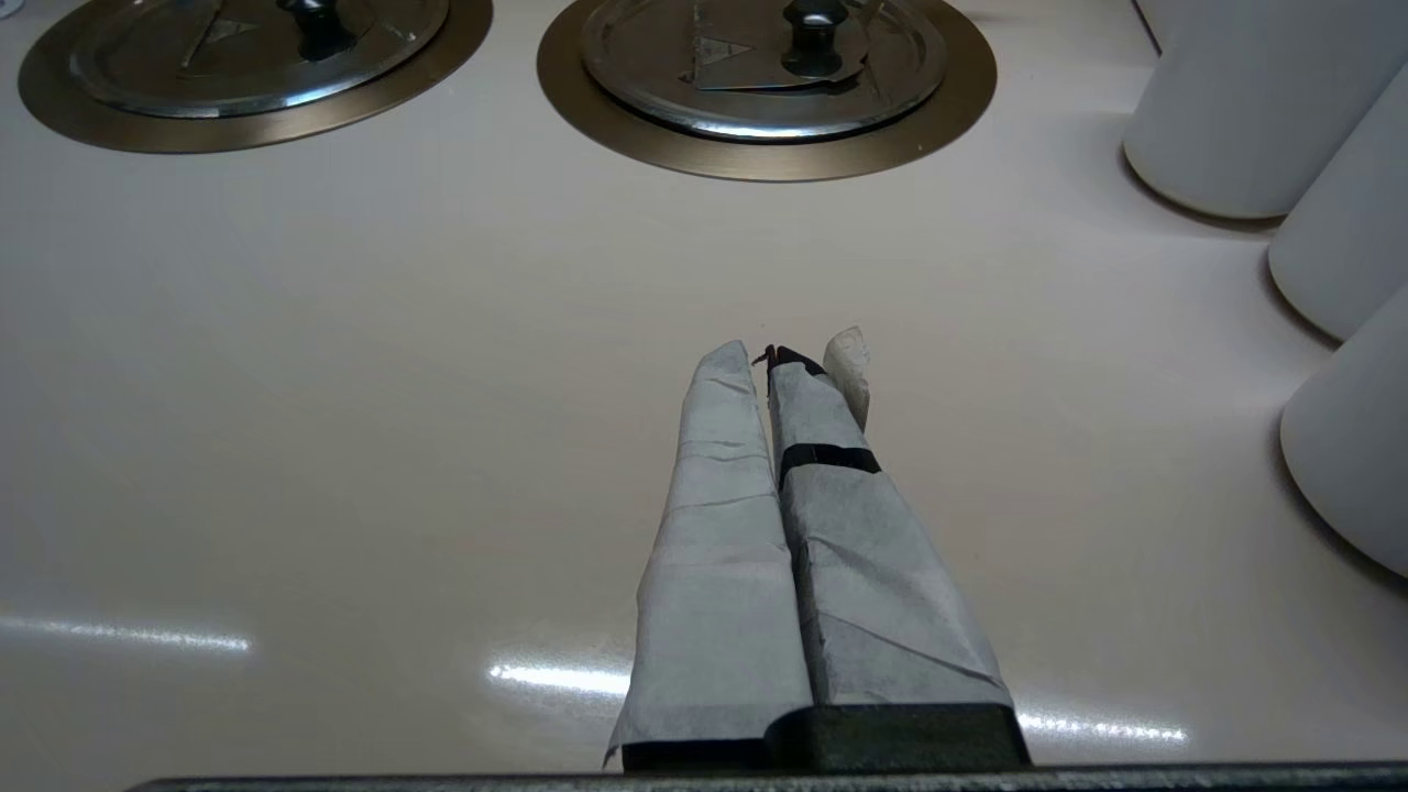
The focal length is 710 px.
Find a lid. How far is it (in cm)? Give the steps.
Location: (745, 69)
Opposite edges: (589, 70), (944, 70)
Span in pixels = 944 - 589 = 355 px
True span ~ 21.6 cm
Depth = focal length * true span / span in pixels = 710 * 21.6 / 355 = 43.2 cm
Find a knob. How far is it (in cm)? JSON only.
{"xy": [330, 40], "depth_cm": 46.0}
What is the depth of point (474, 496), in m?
0.260
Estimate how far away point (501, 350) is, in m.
0.301
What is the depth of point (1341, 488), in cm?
24.1
